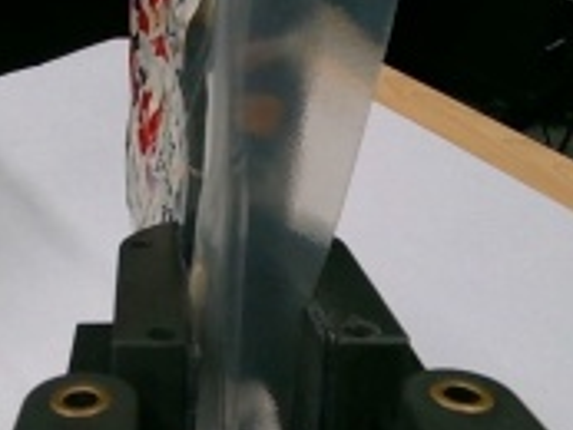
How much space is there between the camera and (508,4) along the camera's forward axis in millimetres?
1582

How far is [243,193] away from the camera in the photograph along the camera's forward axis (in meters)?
0.07

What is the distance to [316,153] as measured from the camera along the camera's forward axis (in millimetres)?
71

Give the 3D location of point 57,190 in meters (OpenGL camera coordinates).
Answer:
(-0.154, 0.017, -0.469)

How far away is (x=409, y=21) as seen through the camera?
1.66m

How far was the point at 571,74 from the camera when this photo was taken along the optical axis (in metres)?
1.79

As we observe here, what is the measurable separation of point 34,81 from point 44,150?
4.31 inches

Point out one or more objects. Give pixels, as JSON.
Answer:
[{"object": "clear film", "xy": [293, 34]}]

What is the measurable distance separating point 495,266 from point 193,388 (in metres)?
0.37

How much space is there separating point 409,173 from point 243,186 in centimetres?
43.5

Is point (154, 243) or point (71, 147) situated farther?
point (71, 147)

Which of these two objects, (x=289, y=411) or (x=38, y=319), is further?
(x=38, y=319)

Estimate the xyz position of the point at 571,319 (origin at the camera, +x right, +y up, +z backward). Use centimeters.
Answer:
(14.5, -5.4, -40.1)

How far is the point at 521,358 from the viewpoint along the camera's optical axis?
0.38 metres

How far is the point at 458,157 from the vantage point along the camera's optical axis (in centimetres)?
51.3

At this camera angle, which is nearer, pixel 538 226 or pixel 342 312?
pixel 342 312

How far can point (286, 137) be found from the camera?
6.8cm

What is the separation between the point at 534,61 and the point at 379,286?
135.6cm
